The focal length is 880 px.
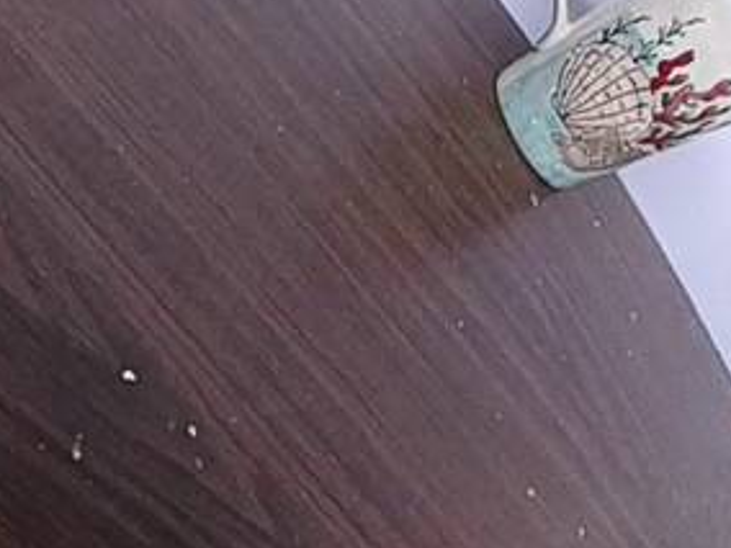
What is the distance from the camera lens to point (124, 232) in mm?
216

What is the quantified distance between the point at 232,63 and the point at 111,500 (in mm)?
158

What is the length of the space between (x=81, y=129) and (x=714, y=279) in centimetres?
53.0

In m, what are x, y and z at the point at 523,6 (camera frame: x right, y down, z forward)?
(0.107, -0.176, 0.554)

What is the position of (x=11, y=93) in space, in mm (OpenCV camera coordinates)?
(-87, -47, 204)

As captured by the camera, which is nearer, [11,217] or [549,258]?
[11,217]

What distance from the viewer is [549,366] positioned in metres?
0.385

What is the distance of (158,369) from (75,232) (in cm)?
3.9

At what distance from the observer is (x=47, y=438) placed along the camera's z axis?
0.572 feet

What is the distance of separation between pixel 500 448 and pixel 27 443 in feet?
0.649

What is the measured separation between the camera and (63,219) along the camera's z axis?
0.202 meters

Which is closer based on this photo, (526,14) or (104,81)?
(104,81)

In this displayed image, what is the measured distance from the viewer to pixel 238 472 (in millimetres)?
214

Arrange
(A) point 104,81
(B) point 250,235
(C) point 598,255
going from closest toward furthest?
(A) point 104,81
(B) point 250,235
(C) point 598,255

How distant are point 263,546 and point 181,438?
1.39 inches

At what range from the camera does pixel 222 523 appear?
0.203 m

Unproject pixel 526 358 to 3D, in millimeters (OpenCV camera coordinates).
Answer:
(69, 35, 369)

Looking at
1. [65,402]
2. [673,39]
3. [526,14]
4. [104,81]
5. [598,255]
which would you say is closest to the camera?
[65,402]

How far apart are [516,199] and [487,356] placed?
4.47 inches

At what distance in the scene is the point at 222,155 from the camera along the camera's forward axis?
0.260m

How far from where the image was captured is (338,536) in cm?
23.3

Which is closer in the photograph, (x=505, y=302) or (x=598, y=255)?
(x=505, y=302)

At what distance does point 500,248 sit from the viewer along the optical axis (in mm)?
388
